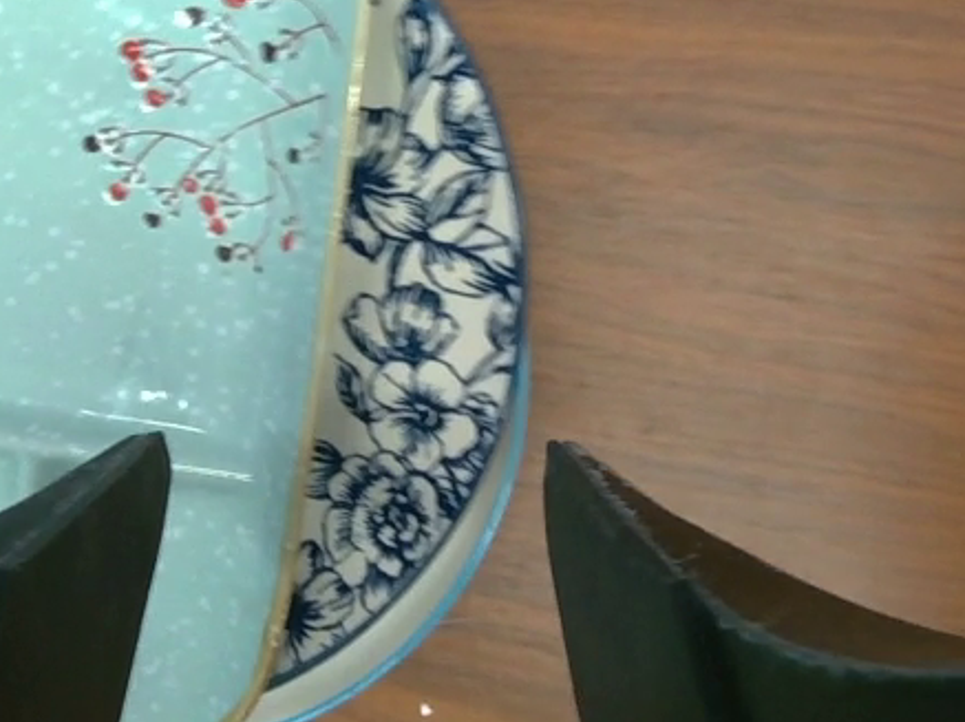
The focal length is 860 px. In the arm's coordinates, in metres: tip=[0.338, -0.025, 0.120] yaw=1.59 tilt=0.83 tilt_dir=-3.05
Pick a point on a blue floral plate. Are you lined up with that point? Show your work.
Blue floral plate: pixel (422, 411)
Where the gripper would land if lowered vertically: (384, 416)
Offset right in the picture: about 0.010 m
Offset up in the picture: about 0.002 m
Picture right, in the arm's axes = (cos(yaw), sin(yaw)) = (cos(1.59), sin(1.59)) = (-0.019, 1.000)
Picture up, in the arm's axes = (-sin(yaw), cos(yaw)) = (-1.000, -0.019)
Move = offset right * picture right + offset up * picture up = 0.010 * (-0.019, 1.000) + 0.002 * (-1.000, -0.019) = (-0.002, 0.010) m
New position = tip + move = (0.338, -0.025) + (-0.002, 0.010) = (0.336, -0.015) m
Distance to move = sqrt((-0.002)^2 + 0.010^2) = 0.010 m
Lined up (within 0.02 m)? 0.010 < 0.02, so yes
